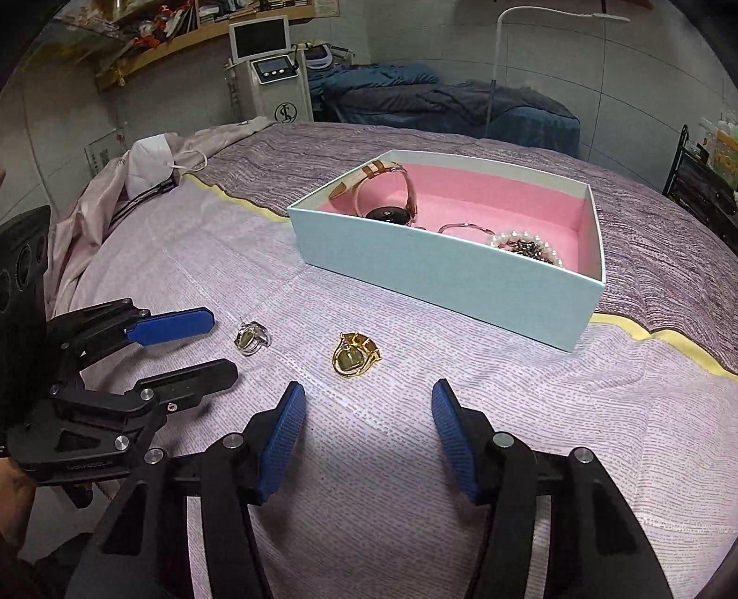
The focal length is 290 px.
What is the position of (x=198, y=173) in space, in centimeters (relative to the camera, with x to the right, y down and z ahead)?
(-32.6, -24.6, 44.4)

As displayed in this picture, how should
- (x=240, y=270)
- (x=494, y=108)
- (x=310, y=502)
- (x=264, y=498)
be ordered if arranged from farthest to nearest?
(x=494, y=108) → (x=240, y=270) → (x=310, y=502) → (x=264, y=498)

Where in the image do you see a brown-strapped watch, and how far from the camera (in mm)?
(389,193), 288 mm

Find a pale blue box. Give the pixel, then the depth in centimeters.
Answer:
(441, 272), 15.0 centimeters

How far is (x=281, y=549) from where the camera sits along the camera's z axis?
7.7 centimetres

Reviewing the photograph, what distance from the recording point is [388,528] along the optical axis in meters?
0.081

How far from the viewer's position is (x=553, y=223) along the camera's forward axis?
0.218 metres

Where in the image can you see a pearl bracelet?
(525, 244)

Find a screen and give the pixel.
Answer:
(265,66)

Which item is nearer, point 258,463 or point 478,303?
point 258,463

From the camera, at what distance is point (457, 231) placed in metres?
0.226

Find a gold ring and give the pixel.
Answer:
[354,355]

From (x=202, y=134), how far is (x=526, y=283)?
1072 mm

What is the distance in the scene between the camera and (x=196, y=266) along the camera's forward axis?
0.232 m

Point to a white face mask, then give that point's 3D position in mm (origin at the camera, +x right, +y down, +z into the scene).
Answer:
(155, 160), at (-386, -258, 368)

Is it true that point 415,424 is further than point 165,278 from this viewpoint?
No

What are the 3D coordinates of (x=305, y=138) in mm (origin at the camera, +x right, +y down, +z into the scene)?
(-132, -337, 521)

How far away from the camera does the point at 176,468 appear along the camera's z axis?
0.058m

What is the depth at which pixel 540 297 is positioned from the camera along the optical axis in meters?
0.121

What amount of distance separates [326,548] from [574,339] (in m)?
0.150

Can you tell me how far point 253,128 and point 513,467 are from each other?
858 millimetres

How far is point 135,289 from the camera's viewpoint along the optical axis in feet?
0.721

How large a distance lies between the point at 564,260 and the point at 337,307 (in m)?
0.173
